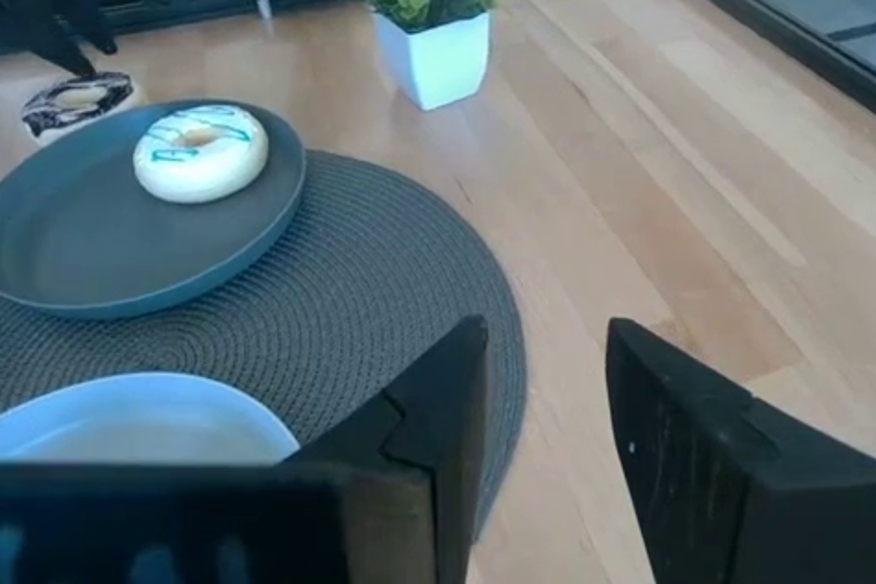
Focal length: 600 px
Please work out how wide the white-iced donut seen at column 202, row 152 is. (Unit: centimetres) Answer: 8.1 centimetres
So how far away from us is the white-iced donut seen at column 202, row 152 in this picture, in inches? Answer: About 14.9 inches from the camera.
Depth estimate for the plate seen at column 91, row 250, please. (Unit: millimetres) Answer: The plate seen at column 91, row 250 sits about 369 millimetres away.
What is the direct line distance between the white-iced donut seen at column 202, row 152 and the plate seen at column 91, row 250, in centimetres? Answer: 9.0 centimetres
